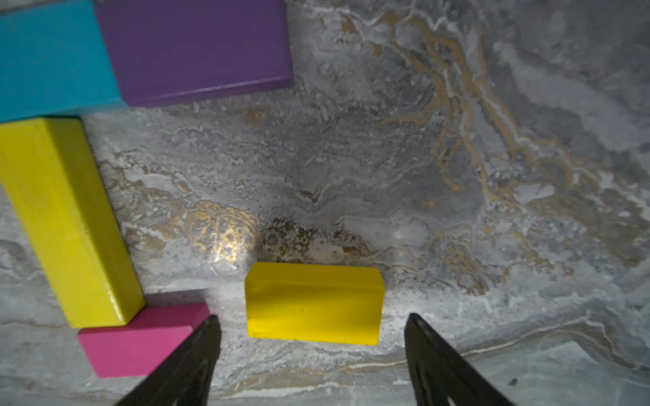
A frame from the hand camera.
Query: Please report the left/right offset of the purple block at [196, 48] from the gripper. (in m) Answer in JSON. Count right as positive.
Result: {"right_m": -0.041}
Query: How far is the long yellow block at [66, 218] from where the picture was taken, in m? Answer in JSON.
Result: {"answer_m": 0.096}
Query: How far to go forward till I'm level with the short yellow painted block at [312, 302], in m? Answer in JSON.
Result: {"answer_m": 0.008}
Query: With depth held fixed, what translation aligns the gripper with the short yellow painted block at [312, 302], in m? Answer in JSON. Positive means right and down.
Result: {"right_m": -0.002, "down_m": -0.005}
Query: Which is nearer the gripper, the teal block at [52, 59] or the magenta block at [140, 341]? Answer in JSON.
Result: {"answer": "magenta block"}
